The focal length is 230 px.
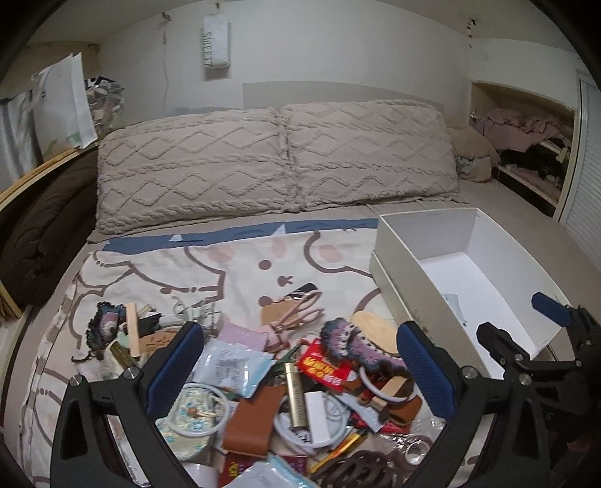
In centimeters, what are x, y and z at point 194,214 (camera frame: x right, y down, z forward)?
(-29.2, -12.2, 59.3)

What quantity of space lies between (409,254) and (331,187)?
44.3 cm

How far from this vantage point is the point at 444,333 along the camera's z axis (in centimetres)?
21.0

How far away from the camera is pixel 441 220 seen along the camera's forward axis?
1.242ft

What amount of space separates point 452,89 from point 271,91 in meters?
1.095

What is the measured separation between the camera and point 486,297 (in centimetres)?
33.5

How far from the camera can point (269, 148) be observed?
0.645 meters

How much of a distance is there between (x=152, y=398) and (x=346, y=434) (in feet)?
0.745

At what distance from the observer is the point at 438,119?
674 millimetres

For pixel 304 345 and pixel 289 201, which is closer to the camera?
pixel 304 345

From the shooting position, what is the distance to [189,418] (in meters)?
0.182

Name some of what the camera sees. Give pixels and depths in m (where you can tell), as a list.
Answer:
- brown quilt (41, 225)
- white open box (399, 269): 0.311 m
- brown leather case (251, 423): 0.188 m
- cartoon-print cover (210, 269): 0.429 m
- gold tube (294, 395): 0.226 m

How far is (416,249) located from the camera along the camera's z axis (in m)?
0.411

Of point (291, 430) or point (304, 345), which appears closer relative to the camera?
point (291, 430)

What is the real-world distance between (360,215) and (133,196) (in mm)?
664

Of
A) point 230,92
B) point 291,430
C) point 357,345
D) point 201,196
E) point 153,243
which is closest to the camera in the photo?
point 291,430

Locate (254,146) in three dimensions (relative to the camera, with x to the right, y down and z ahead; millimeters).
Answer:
(-130, -335, 625)

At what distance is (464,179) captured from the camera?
87.4cm
